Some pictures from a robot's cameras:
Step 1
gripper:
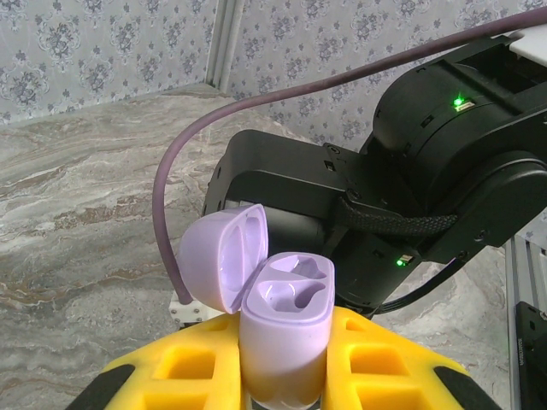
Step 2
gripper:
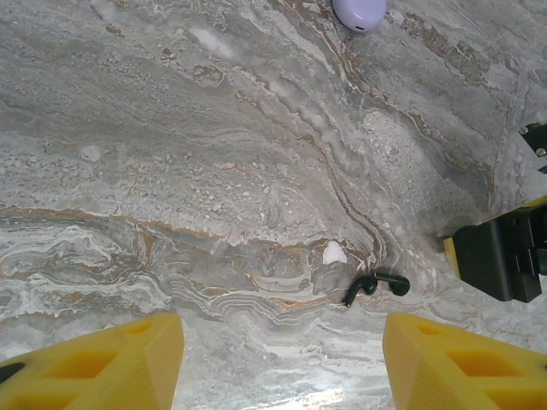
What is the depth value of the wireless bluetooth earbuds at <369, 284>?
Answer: roughly 10.3in
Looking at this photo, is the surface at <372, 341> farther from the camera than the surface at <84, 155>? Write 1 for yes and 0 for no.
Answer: 1
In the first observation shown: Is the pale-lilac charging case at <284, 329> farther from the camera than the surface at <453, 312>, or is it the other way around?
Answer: the surface at <453, 312>
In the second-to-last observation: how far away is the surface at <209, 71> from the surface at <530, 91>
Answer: roughly 31.2in
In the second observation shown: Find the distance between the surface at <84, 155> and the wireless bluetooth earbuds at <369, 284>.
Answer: roughly 8.6in
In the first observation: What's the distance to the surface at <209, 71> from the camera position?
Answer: roughly 32.3in
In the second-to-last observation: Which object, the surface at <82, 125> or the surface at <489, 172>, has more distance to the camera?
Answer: the surface at <82, 125>
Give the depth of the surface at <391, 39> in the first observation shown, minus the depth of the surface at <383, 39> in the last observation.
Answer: 12.6in
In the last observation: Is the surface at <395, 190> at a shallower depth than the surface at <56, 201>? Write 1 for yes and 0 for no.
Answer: 0
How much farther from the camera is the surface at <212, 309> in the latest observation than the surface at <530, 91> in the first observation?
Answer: 3.5in
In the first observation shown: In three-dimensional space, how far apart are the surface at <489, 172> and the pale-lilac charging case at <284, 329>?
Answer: roughly 4.2in
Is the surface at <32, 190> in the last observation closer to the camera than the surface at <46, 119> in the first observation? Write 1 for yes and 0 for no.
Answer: 1
